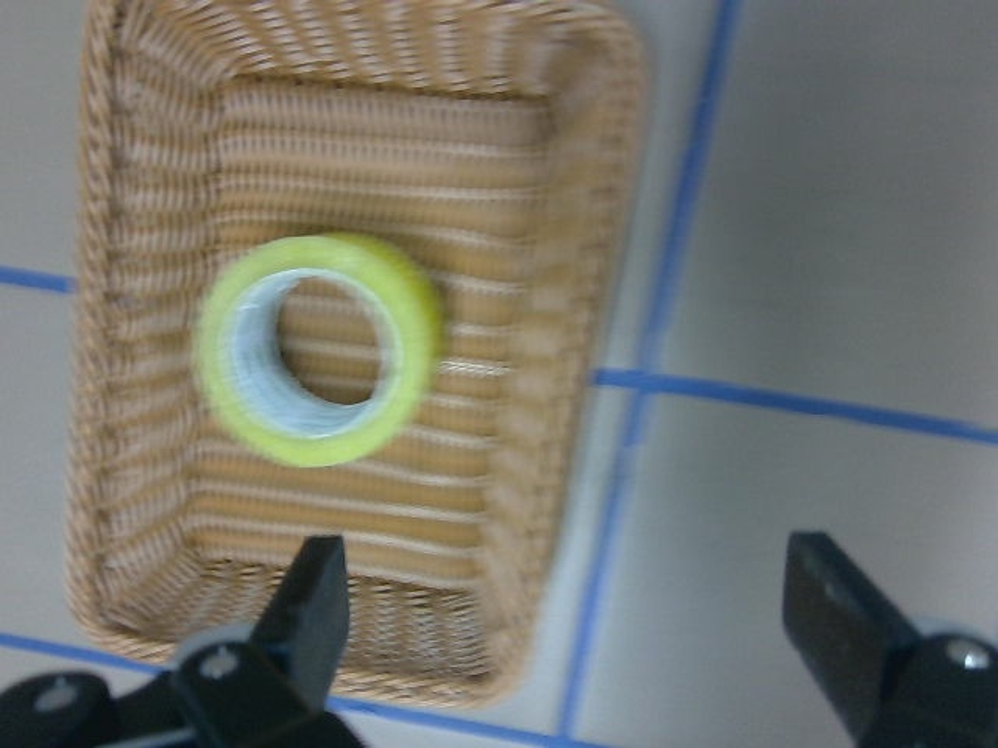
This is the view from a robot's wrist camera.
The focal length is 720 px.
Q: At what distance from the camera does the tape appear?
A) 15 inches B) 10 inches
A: A) 15 inches
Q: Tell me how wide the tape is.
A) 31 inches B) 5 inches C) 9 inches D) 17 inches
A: B) 5 inches
